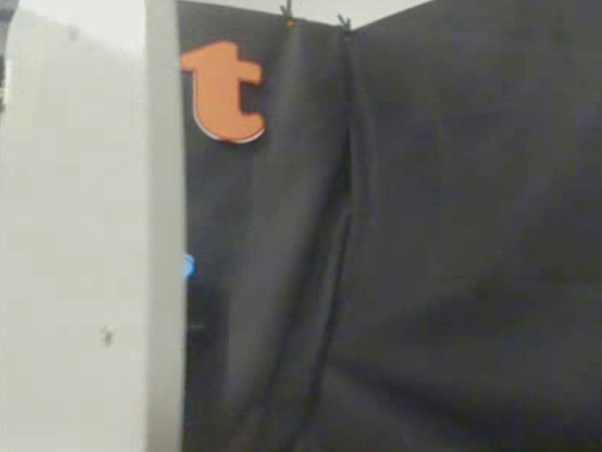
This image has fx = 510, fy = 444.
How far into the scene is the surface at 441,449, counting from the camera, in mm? I'd say 786 mm.
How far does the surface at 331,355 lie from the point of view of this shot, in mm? The depth is 997 mm.
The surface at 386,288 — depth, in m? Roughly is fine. Estimated at 0.94 m.
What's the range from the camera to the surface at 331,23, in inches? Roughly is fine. Roughly 48 in.
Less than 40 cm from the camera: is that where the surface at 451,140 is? No
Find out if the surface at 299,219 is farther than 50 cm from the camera Yes
